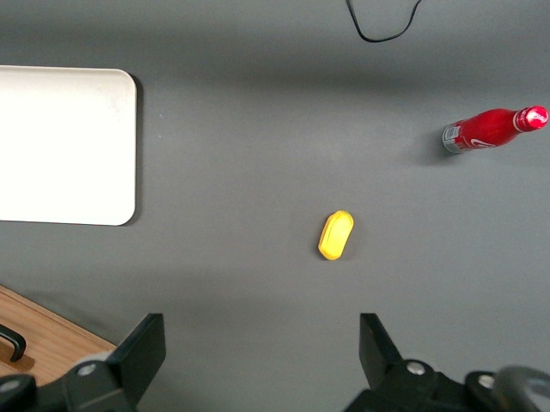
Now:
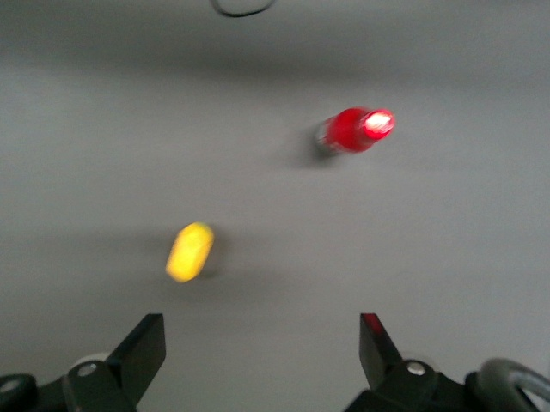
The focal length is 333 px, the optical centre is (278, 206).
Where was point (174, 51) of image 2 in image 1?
[326, 70]
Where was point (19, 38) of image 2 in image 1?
[209, 64]
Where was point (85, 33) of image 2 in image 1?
[258, 58]
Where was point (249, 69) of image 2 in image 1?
[386, 83]
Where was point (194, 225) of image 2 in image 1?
[340, 212]
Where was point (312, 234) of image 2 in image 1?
[437, 222]
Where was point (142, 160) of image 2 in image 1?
[297, 158]
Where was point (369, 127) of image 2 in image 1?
[527, 120]
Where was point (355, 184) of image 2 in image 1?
[475, 179]
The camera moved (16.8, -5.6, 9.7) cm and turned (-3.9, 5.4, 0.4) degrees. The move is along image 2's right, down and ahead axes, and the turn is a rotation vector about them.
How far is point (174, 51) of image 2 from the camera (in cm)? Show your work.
Match in image 1: (326, 70)
Lens distortion: small
Without the rotation = (326, 70) rotated by (3.9, -5.4, -0.4) degrees = (294, 44)
Disparity in x = 294 - 174 = 120 px
Pixels from centre = 294 - 278 = 16 px
Depth = (focal length * move right - pixels from centre * move ahead) / disparity = (333 * 16.8 - 16 * 9.7) / 120 = (5594.4 - 155.2) / 120 = 5439.2 / 120 = 45.3 cm
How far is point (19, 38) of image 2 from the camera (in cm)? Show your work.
Match in image 1: (209, 64)
Lens distortion: small
Without the rotation = (209, 64) rotated by (3.9, -5.4, -0.4) degrees = (171, 33)
Disparity in x = 171 - 19 = 152 px
Pixels from centre = 171 - 278 = -107 px
Depth = (focal length * move right - pixels from centre * move ahead) / disparity = (333 * 16.8 - (-107) * 9.7) / 152 = (5594.4 - (-1037.9)) / 152 = 6632.3 / 152 = 43.6 cm
